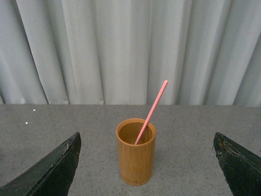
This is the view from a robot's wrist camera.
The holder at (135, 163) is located 9.4 inches from the end effector's fingertips.
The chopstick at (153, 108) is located 9.3 inches from the end effector's fingertips.
